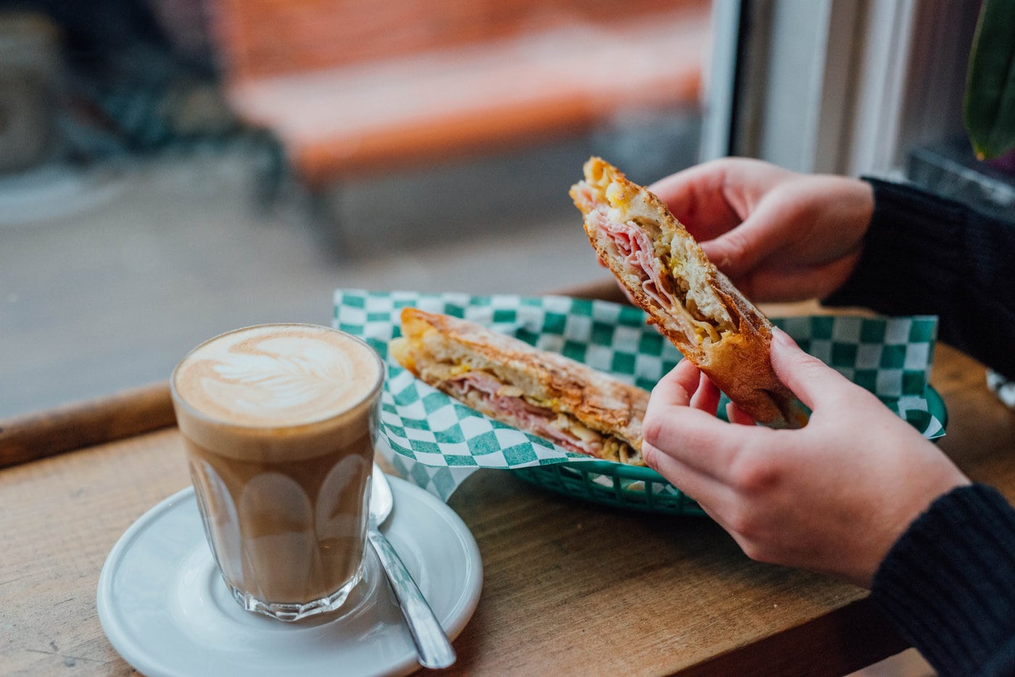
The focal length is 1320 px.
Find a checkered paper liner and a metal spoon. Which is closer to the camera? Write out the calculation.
Checkered paper liner: pixel (602, 345), depth ≈ 68.7 cm
Metal spoon: pixel (405, 583), depth ≈ 50.4 cm
Compare the depths: 50.4 < 68.7
Answer: metal spoon
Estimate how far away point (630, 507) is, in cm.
56.3
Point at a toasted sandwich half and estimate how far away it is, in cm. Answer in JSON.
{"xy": [684, 291], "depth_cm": 57.9}
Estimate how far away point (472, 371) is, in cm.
62.5
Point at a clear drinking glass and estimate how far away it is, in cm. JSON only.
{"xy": [282, 460], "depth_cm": 47.3}
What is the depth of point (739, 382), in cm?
55.8
